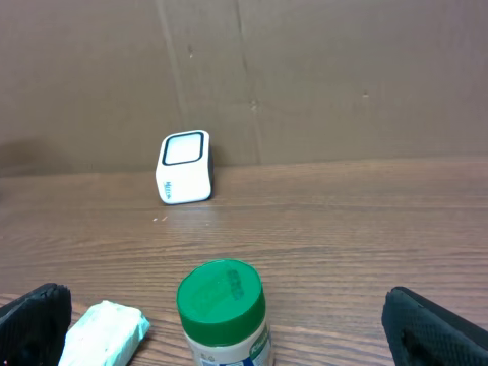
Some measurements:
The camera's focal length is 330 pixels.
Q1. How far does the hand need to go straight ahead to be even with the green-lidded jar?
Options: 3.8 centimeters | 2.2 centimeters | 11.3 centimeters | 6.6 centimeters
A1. 11.3 centimeters

